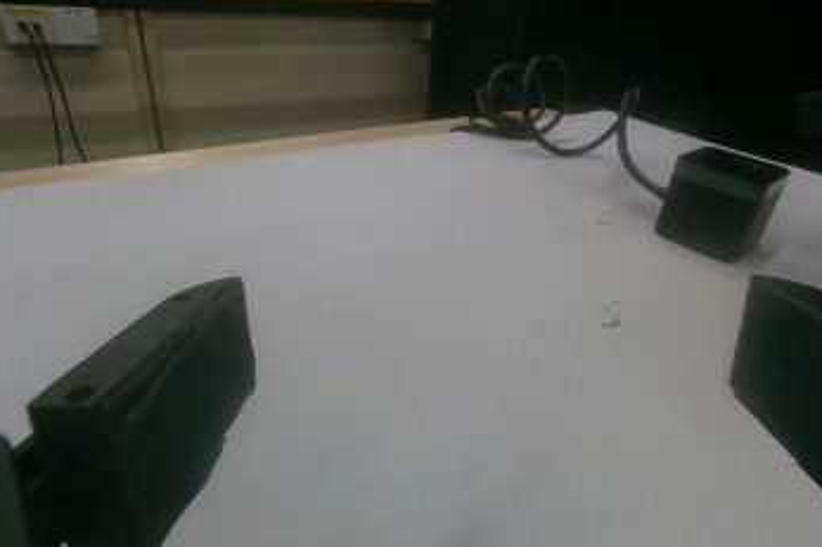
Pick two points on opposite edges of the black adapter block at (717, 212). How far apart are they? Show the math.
Actual span ≈ 6.8 cm
Edges: (704, 252), (736, 156)
Span in the image = √((736 - 704)² + (252 - 156)²) = 101 px
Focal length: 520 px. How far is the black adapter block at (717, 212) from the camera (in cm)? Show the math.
Depth = focal length · actual span / span in the image = 520 · 6.8 / 101 = 35.0 cm
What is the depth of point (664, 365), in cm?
24.4
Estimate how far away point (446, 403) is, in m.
0.21
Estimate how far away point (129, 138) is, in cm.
130.1
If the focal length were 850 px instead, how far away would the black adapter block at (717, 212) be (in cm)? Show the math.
Depth = focal length · actual span / span in the image = 850 · 6.8 / 101 = 57.2 cm
